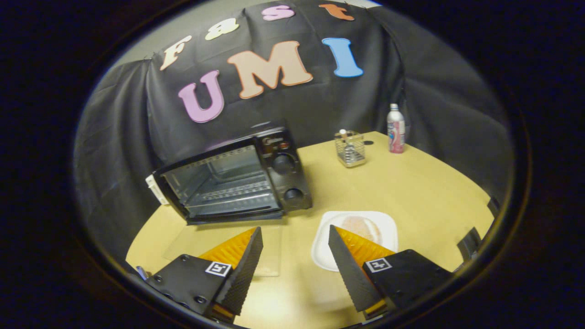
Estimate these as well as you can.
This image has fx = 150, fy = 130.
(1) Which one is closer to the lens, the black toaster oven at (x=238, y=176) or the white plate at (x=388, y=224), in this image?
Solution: The white plate is nearer the lens.
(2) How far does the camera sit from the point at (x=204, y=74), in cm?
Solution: Roughly 51.4 centimeters.
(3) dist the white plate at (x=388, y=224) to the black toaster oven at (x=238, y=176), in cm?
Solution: approx 44.8 centimeters
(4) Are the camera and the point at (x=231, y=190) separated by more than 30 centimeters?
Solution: yes
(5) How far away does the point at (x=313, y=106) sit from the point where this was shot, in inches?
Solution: I'd estimate 25.8 inches.
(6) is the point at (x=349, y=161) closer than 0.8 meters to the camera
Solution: yes
